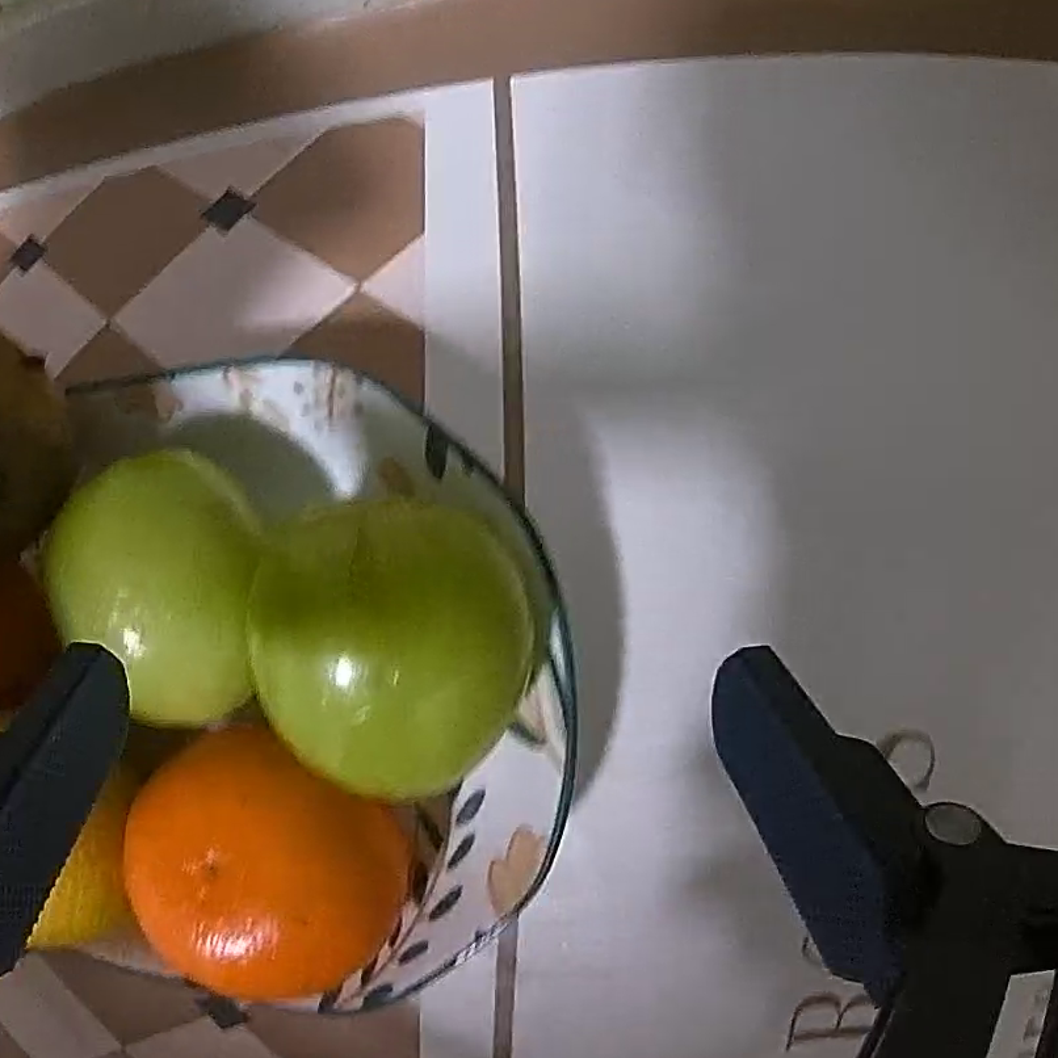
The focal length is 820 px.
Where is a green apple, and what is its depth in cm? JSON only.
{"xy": [390, 616], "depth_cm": 13.1}
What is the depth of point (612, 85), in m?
0.20
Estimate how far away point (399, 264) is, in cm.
21.1
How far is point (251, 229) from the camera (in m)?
0.23
